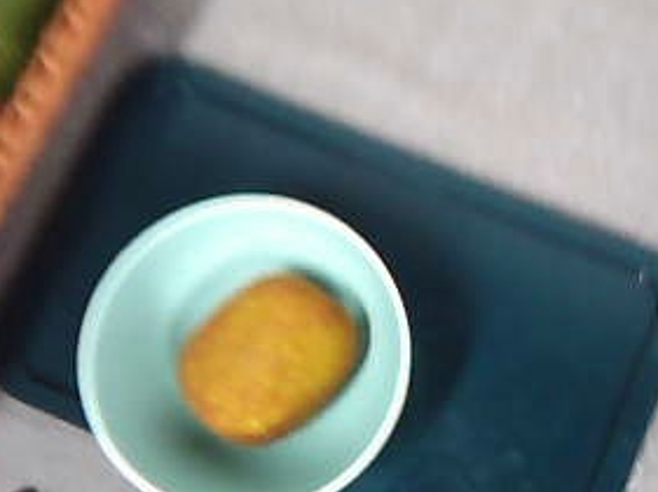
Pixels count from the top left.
(1) Which is smaller in the real world: the yellow-brown fruit or the bowl near (134,413)?
Solution: The yellow-brown fruit
(2) In the photo, is the plate near (549,387) further right or further left than the bowl near (134,413)?
Solution: Right
(3) Horizontally in the photo, is the path from the yellow-brown fruit to the bowl near (134,413) to the right or to the left?
Solution: Left
